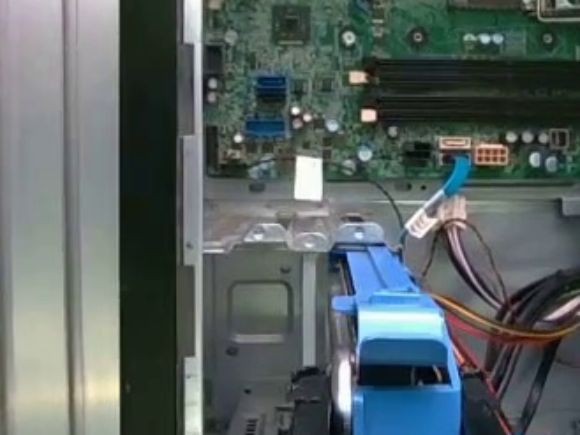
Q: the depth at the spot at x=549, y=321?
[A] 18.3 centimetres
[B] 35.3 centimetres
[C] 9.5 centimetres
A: B
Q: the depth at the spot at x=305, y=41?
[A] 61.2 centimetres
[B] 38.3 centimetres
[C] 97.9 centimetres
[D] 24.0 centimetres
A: B
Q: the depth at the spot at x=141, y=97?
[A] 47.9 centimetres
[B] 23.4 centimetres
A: B
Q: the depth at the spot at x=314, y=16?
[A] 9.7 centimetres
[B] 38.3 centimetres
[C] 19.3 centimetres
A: B
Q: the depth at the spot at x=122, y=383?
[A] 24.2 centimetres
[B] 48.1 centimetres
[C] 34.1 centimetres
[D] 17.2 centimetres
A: A
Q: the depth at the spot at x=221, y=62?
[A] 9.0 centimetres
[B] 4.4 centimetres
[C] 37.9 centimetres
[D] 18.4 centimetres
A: C
